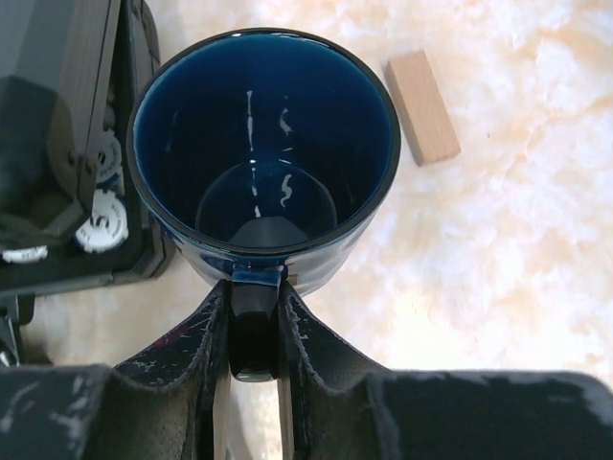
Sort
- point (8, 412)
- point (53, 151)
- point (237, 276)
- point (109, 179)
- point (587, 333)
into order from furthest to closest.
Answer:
point (587, 333) > point (109, 179) > point (53, 151) > point (237, 276) > point (8, 412)

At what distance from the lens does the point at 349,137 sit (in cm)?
15.2

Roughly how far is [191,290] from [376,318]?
12.8 centimetres

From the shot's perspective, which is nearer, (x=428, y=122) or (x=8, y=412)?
(x=8, y=412)

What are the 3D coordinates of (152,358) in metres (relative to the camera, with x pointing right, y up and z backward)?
(-0.030, -0.025, -0.077)

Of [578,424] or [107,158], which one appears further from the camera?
[107,158]

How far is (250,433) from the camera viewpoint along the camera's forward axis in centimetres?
27.1

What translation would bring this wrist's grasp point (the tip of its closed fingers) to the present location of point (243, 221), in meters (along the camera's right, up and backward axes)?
(-0.009, 0.025, -0.028)

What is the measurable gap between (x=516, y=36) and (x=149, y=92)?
10.98 inches

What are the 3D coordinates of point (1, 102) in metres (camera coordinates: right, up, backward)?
(-0.114, 0.048, -0.144)

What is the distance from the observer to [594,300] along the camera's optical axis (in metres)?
0.275

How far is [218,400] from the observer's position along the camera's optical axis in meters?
0.090

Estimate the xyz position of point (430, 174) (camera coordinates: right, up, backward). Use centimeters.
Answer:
(8.3, 3.7, -29.1)

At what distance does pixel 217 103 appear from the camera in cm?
15.0

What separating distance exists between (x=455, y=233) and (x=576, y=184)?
8.3cm

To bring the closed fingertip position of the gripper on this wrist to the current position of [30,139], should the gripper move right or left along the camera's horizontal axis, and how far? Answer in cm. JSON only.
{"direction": "left", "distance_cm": 8.3}

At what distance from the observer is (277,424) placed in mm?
271

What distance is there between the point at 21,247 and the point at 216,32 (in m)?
0.224

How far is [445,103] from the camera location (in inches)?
11.71

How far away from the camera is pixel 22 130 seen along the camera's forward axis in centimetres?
14.2

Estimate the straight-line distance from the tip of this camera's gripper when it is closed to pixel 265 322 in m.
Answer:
0.029

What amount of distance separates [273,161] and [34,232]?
101mm

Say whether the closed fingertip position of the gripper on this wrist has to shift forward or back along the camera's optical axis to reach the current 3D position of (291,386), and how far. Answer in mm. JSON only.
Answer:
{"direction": "back", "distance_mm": 66}

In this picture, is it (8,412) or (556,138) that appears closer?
(8,412)

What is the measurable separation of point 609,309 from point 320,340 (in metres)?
0.261

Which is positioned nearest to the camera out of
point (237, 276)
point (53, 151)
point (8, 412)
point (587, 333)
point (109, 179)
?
point (8, 412)

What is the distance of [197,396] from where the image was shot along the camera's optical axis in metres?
0.060
